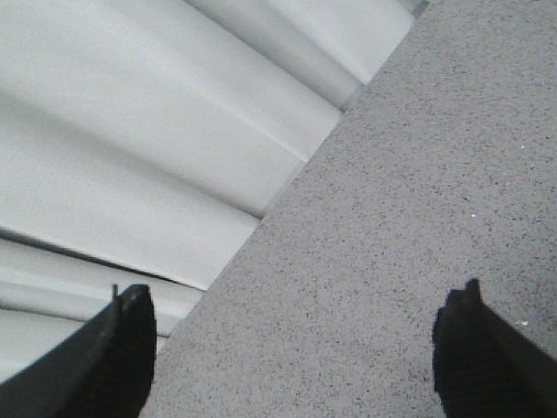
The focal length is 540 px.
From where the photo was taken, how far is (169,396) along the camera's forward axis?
62.8 centimetres

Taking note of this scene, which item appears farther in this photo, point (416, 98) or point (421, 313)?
point (416, 98)

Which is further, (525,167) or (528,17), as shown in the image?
(528,17)

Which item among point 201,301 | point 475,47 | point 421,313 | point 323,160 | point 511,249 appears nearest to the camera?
point 511,249

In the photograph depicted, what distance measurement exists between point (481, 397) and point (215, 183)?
1.746 feet

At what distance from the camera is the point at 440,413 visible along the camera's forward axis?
1.416 ft

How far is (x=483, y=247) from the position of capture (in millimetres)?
452

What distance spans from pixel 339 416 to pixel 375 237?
16.1 cm

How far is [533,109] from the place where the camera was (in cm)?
46.4

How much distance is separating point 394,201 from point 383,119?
0.322 ft

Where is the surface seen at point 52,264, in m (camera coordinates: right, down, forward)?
(-0.211, 0.051, 0.525)

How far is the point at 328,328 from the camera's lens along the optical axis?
524mm

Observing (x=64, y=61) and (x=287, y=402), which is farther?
(x=287, y=402)

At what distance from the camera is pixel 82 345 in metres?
0.089

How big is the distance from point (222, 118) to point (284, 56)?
0.310ft

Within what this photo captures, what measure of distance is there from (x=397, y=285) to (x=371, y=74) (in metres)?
0.242

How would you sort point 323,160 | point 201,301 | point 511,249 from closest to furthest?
point 511,249 < point 323,160 < point 201,301

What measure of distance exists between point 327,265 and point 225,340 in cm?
14.6

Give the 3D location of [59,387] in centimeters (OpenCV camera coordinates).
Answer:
(-3.0, 2.4, 7.7)

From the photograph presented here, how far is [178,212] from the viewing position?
569mm

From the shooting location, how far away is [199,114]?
529 mm

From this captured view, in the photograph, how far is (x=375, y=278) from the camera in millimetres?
509

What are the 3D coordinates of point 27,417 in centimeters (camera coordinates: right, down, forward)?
(-3.0, 2.5, 7.0)
